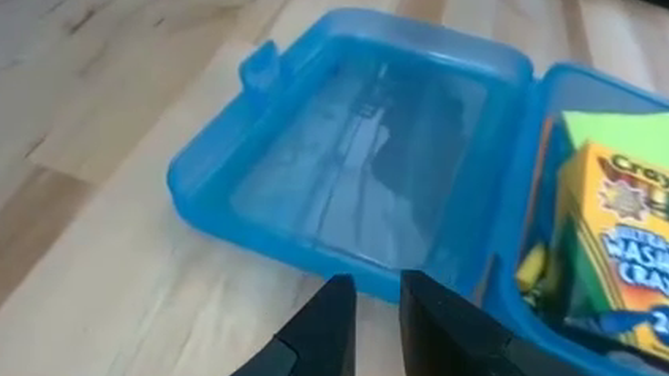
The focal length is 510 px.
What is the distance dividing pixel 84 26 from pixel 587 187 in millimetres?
288

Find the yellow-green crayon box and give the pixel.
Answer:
(649, 239)

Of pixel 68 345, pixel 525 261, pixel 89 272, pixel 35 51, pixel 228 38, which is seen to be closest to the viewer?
pixel 68 345

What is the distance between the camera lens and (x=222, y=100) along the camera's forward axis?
28.6 cm

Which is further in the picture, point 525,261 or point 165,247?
point 525,261

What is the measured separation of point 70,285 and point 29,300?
0.57 inches

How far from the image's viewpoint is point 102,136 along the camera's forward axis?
247 millimetres

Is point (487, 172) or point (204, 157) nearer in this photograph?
point (204, 157)

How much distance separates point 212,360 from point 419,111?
20.0 cm

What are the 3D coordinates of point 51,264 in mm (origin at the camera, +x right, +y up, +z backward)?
(-110, -30, -195)

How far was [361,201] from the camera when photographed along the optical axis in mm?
255

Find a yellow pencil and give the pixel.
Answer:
(530, 267)

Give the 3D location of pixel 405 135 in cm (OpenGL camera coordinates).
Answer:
(4.1, 3.1, -30.0)

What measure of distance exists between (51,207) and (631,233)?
241 millimetres

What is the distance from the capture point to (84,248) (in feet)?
0.67

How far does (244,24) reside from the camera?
0.35 meters

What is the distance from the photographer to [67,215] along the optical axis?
21.2 centimetres

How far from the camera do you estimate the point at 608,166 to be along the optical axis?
0.752 feet

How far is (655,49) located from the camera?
18.66 inches
